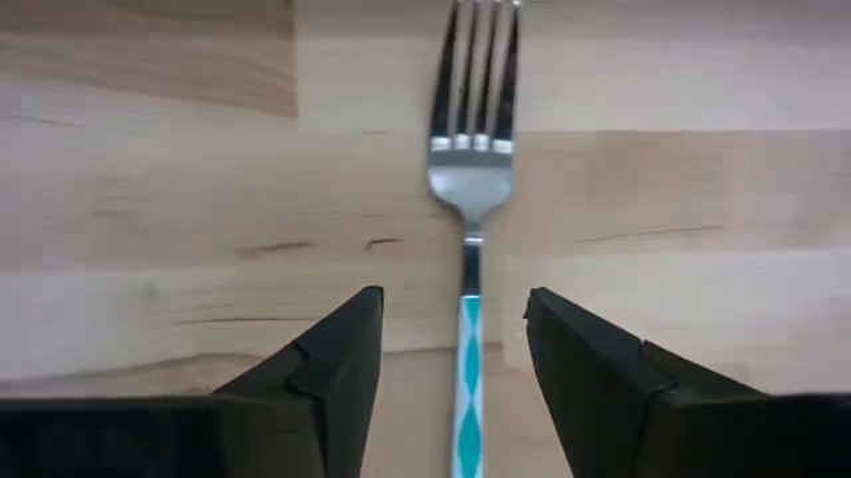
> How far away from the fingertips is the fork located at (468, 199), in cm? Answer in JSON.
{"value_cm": 5.1}
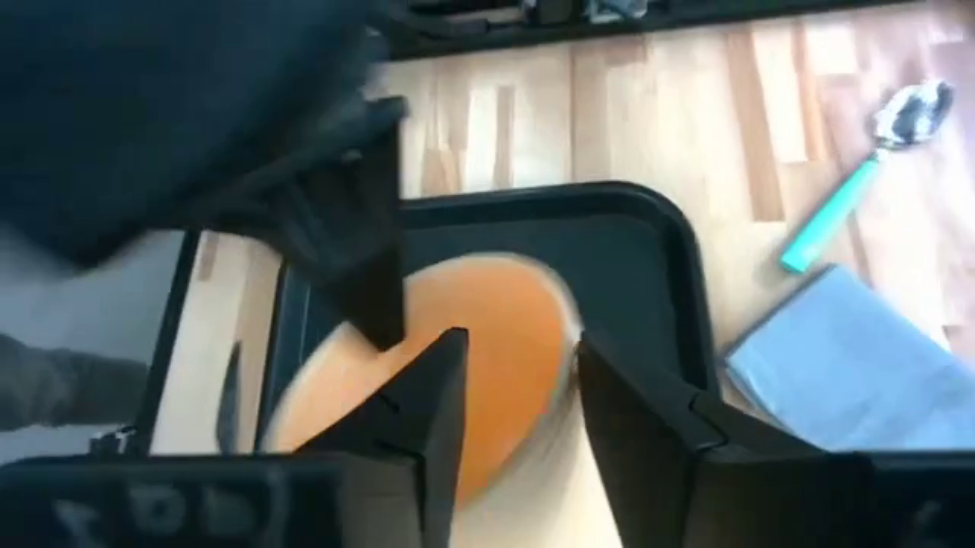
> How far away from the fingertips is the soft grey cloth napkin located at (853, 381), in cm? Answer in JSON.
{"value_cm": 33.9}
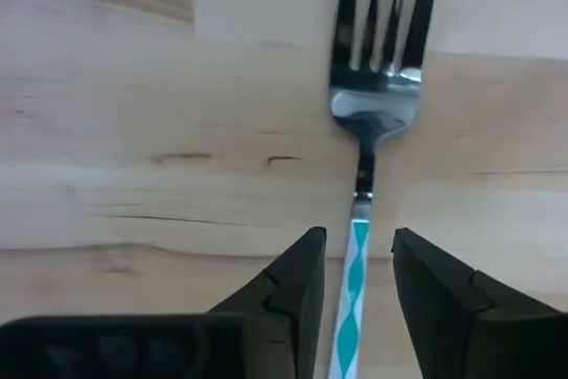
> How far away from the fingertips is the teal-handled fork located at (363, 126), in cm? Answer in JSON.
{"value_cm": 3.9}
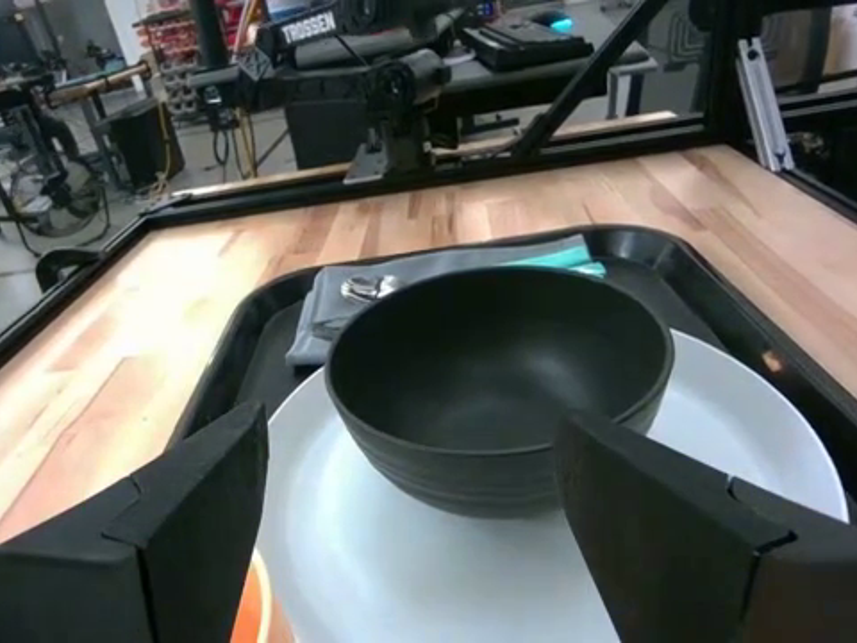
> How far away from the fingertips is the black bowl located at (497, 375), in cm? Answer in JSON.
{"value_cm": 23.6}
